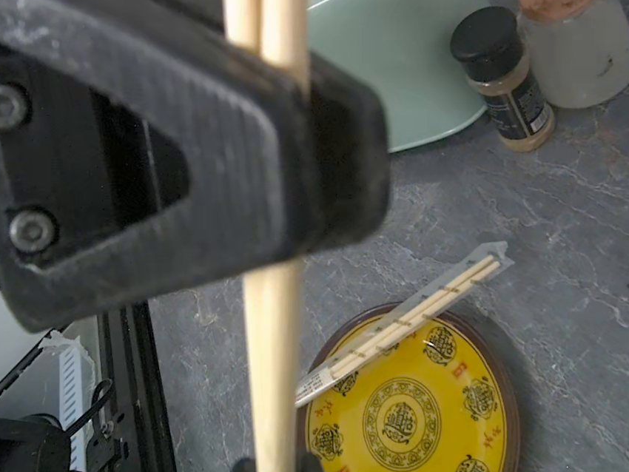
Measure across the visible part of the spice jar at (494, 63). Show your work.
Physical span: about 10.8 cm
Edges: (474, 12), (530, 150)
Span in the image = sqrt((530 - 474)^2 + (150 - 12)^2) = 149 px
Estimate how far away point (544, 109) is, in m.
0.35
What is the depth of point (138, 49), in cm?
5.6
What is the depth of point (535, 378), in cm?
29.4
